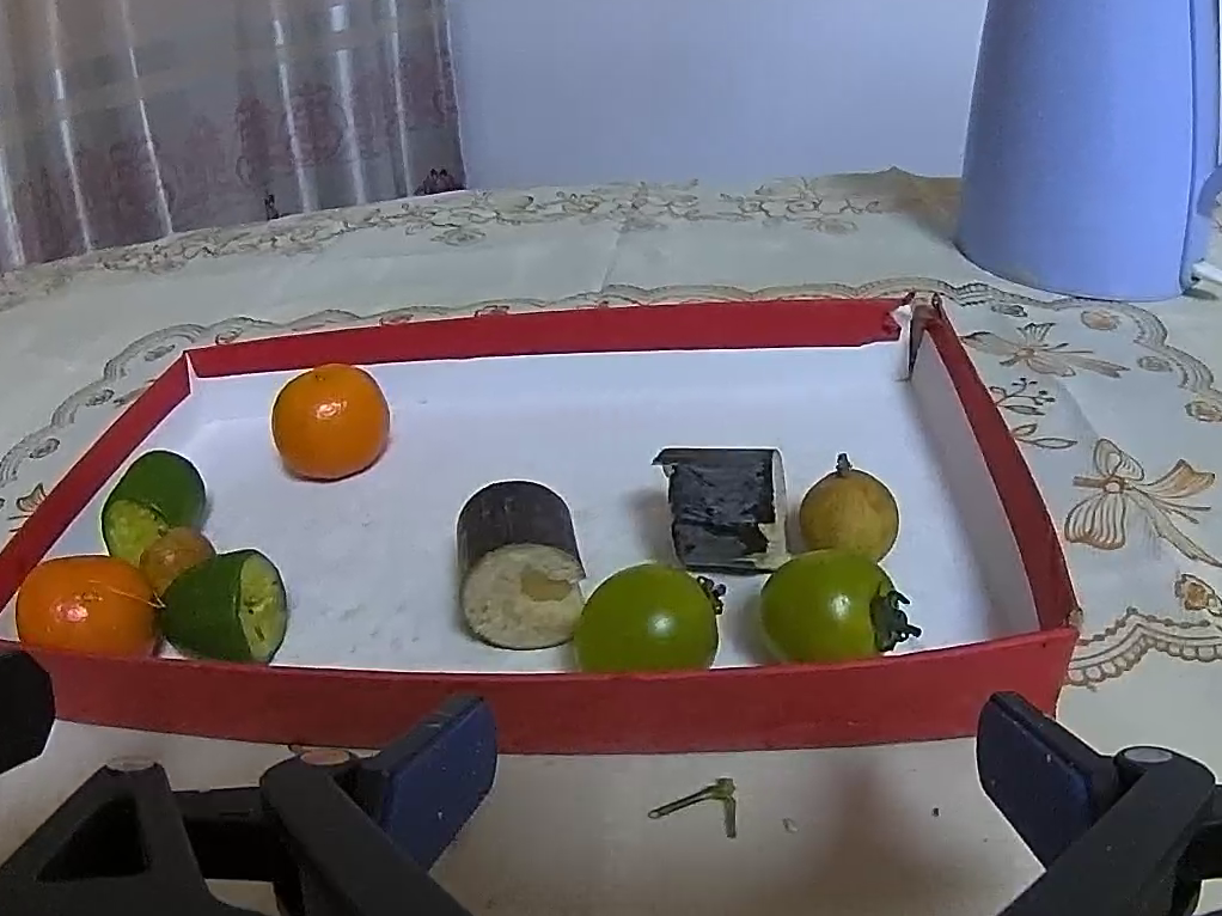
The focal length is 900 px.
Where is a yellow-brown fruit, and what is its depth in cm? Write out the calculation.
Location: (849, 513)
Edges: (801, 500), (899, 514)
Size in the image = √((899 - 801)² + (514 - 500)²) = 99 px
Physical size ≈ 2.8 cm
Distance from the camera = focal length · physical size / size in the image = 900 · 2.8 / 99 = 25.5 cm
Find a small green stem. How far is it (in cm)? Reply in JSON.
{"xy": [727, 797], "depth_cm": 19.6}
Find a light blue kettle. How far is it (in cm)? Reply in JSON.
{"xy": [1118, 92], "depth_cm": 40.5}
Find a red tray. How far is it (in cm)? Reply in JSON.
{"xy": [747, 710], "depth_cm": 19.3}
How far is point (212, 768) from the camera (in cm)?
19.5
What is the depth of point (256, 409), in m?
0.346
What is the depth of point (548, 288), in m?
0.463
